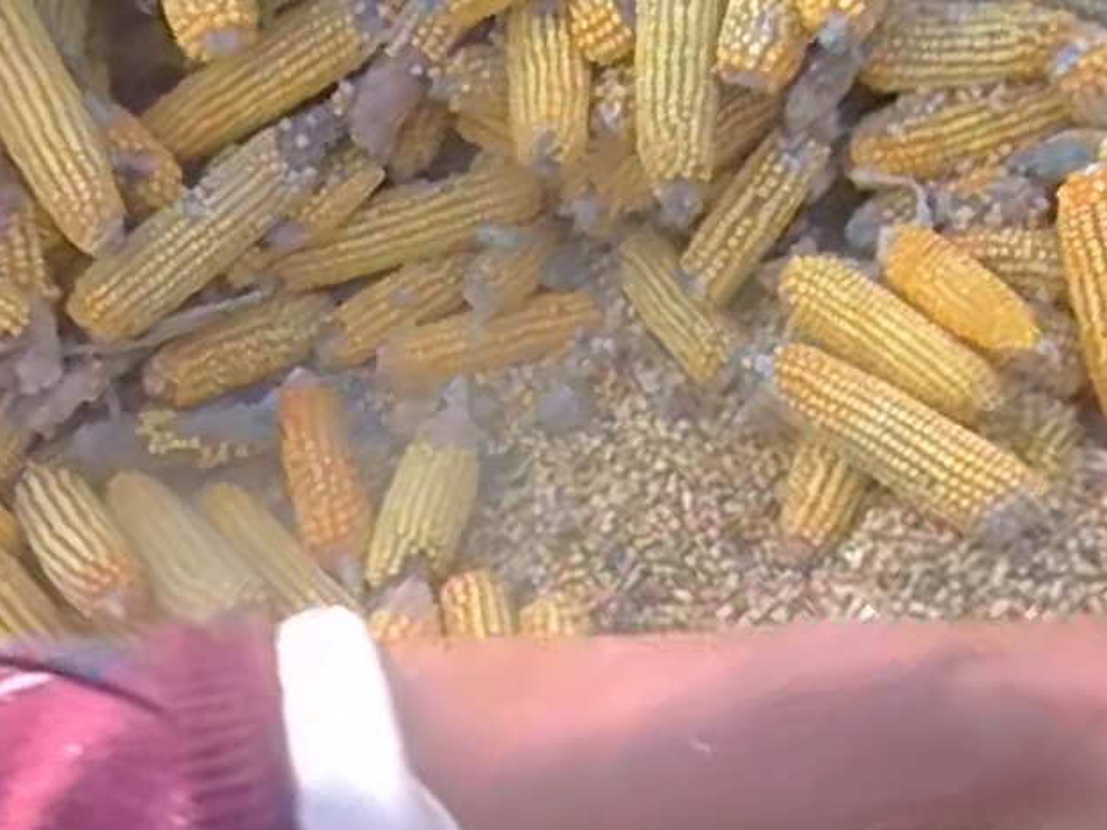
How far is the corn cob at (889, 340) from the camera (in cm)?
80.8
